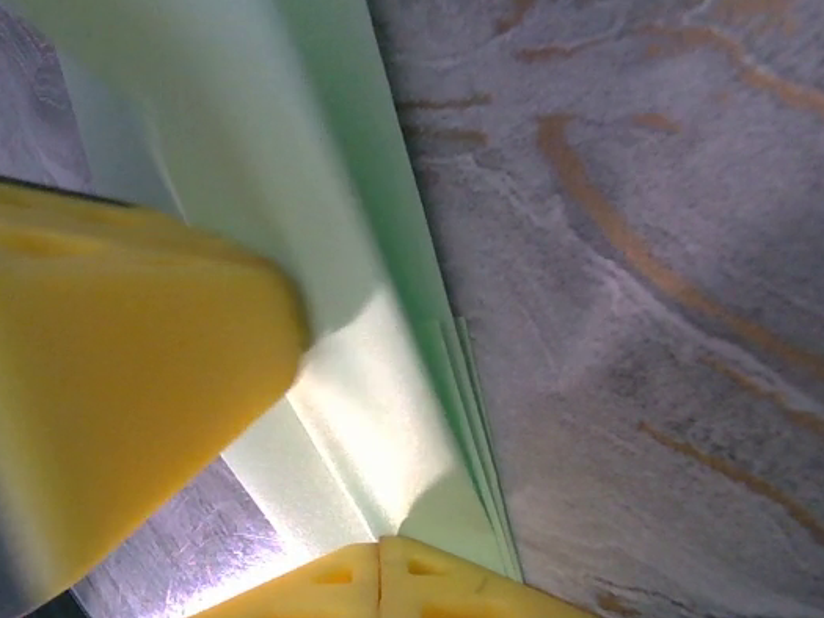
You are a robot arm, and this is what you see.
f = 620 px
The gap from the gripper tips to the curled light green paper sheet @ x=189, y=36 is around 8 centimetres.
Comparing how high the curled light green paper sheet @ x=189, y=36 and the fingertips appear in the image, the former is higher.
